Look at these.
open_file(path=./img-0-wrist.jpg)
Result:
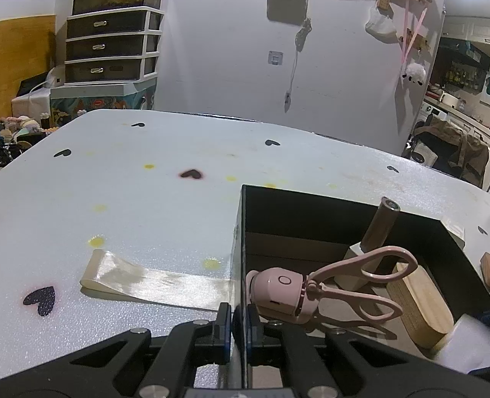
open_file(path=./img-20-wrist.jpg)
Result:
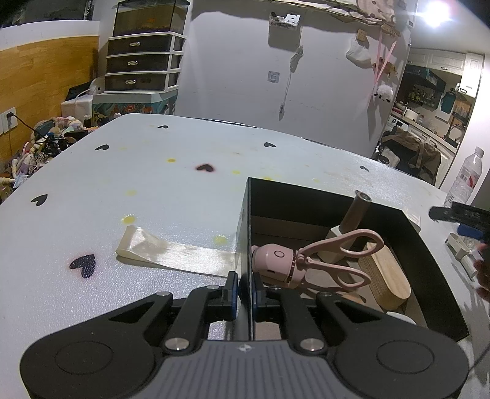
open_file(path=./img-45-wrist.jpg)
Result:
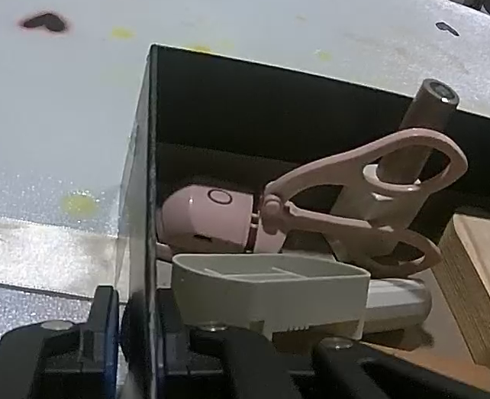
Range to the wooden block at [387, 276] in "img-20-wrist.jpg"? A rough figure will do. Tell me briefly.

It's 8 in away.

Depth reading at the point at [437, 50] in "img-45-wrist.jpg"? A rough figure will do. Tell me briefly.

Close to 19 in.

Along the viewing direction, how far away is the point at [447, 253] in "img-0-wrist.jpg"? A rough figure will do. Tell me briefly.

About 8 in.

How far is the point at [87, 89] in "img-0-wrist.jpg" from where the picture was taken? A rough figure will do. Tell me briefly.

The depth is 33 in.

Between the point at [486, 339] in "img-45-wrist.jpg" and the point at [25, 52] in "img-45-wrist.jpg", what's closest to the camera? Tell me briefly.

The point at [486, 339] in "img-45-wrist.jpg", it seems.

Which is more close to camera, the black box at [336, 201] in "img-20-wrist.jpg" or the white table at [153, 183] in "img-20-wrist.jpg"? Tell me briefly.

Should be the black box.

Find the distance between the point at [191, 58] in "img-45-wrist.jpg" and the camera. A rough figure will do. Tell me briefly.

About 8 in from the camera.

